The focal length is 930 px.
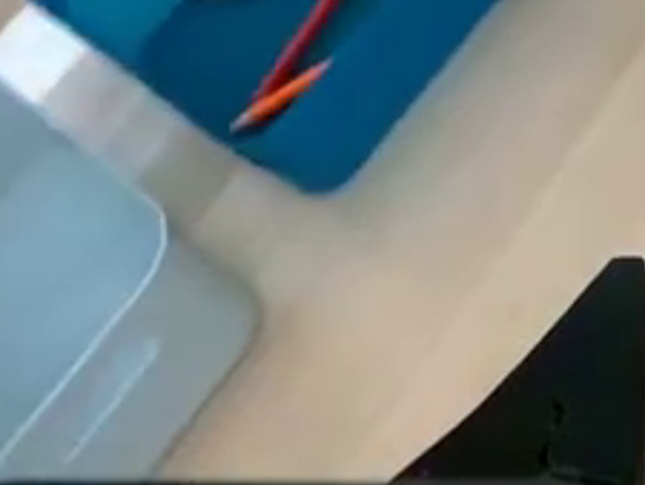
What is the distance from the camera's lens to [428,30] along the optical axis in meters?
0.413

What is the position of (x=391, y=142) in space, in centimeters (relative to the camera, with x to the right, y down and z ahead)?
(3.2, -4.6, 43.5)

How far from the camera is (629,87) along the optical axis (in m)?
0.388

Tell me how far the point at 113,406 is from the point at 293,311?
0.081m

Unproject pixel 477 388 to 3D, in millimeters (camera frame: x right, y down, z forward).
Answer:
(61, 57, 369)

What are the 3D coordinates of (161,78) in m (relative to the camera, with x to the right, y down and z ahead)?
(-0.081, -0.086, 0.514)

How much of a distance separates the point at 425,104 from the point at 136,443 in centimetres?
18.7

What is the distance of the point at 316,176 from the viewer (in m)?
0.419

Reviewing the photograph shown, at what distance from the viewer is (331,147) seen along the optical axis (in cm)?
41.3

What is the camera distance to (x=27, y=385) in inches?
18.44

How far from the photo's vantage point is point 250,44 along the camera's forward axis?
1.627 feet

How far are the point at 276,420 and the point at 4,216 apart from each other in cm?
19.9

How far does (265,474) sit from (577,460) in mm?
349

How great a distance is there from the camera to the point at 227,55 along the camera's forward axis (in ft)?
1.638

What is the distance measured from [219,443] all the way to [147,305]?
0.268ft

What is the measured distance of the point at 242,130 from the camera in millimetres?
474

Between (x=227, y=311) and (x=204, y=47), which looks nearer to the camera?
(x=227, y=311)

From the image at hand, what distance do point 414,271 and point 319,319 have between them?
46 mm

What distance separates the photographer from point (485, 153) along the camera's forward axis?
0.409 meters
